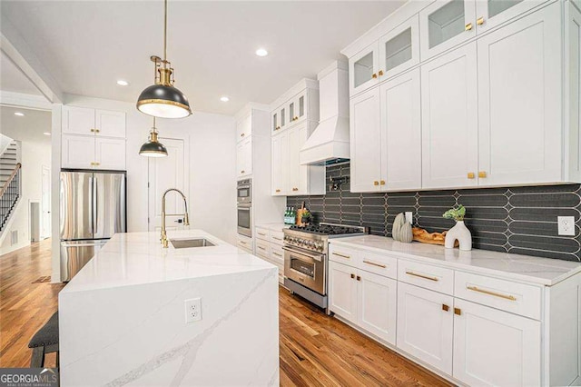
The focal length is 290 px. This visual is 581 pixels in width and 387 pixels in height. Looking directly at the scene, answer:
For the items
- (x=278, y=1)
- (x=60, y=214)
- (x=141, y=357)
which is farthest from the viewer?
(x=60, y=214)

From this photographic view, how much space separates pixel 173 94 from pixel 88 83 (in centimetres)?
327

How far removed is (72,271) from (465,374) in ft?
16.4

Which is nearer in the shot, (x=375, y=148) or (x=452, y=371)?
(x=452, y=371)

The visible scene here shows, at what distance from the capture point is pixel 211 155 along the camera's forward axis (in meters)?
5.49

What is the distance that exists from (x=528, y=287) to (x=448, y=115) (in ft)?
4.27

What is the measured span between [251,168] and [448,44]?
3318 millimetres

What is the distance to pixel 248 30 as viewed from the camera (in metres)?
2.75

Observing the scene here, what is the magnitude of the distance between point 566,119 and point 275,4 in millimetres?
2199

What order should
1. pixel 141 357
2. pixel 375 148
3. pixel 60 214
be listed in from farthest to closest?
pixel 60 214 → pixel 375 148 → pixel 141 357

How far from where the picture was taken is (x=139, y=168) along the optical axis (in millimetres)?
4895

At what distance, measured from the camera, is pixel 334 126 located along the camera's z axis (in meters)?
3.31

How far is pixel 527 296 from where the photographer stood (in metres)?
1.51

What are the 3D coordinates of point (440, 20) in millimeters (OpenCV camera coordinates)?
(1221, -1406, 2324)

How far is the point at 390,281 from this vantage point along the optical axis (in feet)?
7.54

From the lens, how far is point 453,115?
217 cm

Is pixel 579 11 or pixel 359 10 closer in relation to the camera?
pixel 579 11

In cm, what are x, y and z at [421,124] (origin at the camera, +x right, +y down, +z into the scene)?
(110, -57, 240)

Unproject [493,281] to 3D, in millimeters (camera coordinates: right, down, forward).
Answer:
(1176, 508, 1657)

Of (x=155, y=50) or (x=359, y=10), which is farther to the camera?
(x=155, y=50)

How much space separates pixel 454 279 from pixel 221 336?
148 centimetres

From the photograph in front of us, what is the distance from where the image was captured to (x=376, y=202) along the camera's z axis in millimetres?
3281

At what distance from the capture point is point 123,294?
1292 millimetres
